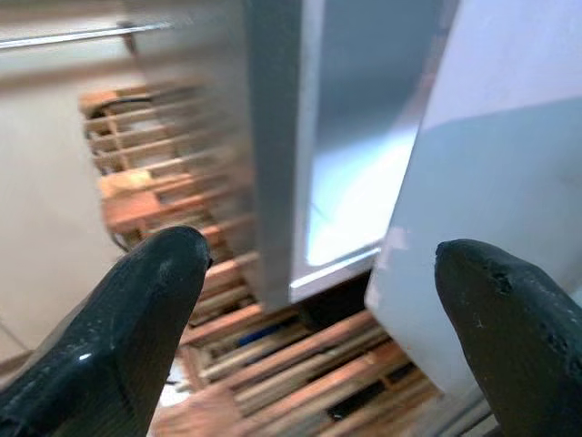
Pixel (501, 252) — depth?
Around 0.082 metres.

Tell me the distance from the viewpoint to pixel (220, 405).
The camera is 0.220 metres from pixel (220, 405).

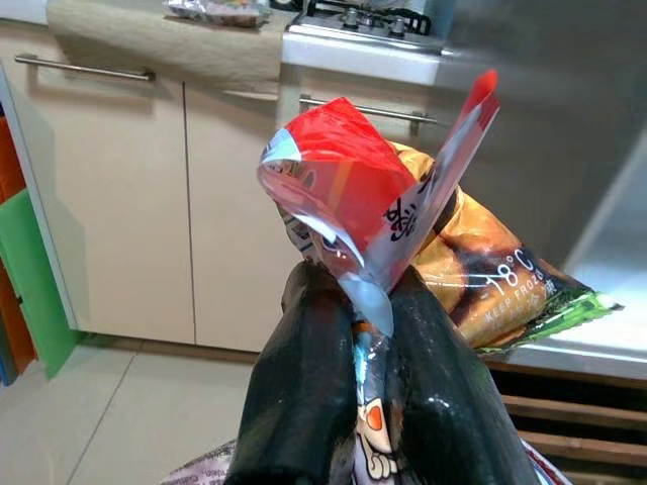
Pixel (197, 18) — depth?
Around 0.589 metres.

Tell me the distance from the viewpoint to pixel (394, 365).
The camera is 0.065 metres from pixel (394, 365).

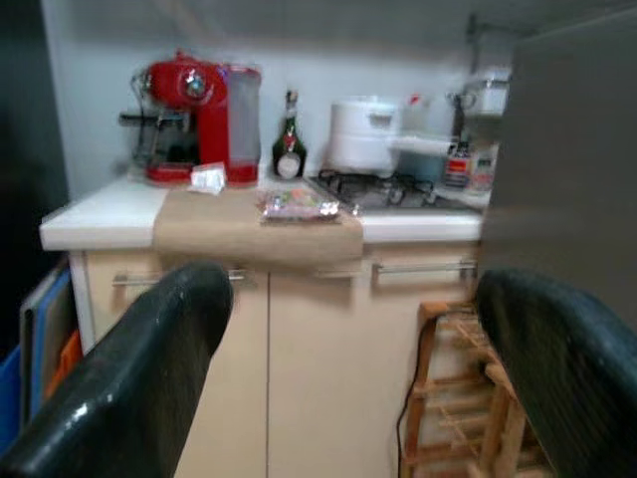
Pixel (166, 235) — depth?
Around 0.617 metres.

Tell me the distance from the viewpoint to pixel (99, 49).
The camera is 1.001 metres from pixel (99, 49).

